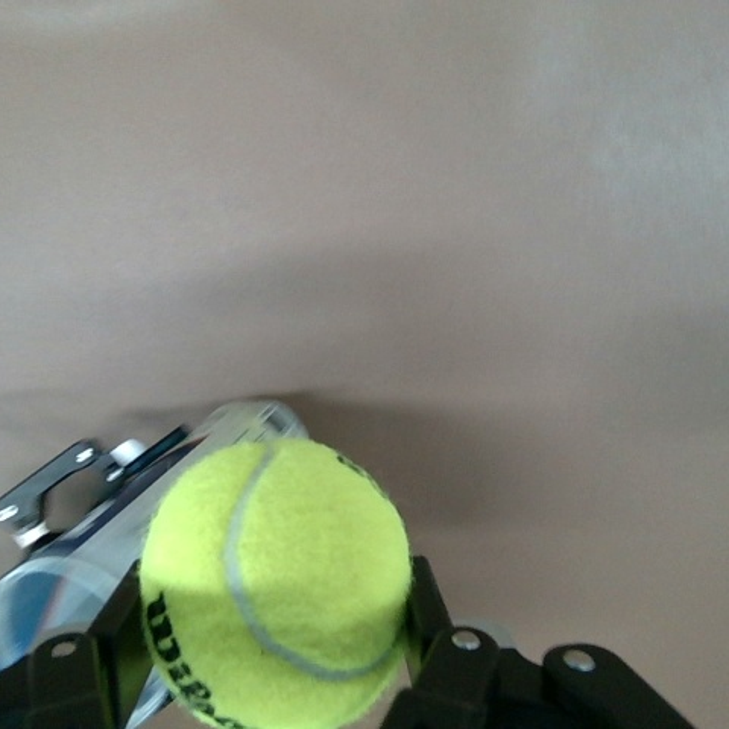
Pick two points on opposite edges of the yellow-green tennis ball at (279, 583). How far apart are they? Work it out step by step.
Real size ≈ 5.8 cm
Endpoints: (142, 583), (409, 583)
Size in pixels = 409 − 142 = 267 px
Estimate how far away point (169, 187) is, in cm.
38.5
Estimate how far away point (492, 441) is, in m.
0.365
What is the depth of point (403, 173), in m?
0.342
